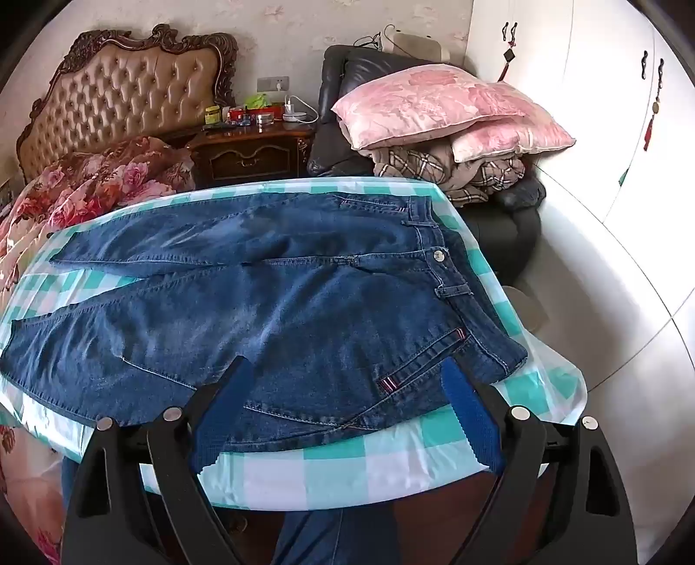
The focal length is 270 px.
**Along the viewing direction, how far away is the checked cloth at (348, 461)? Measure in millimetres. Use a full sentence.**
Measured from the camera, the checked cloth at (348, 461) is 204 millimeters away.

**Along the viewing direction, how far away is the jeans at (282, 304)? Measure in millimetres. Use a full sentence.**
Measured from the camera, the jeans at (282, 304) is 302 millimeters away.

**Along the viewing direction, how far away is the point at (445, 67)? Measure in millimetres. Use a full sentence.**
Measured from the camera, the point at (445, 67) is 664 millimeters away.

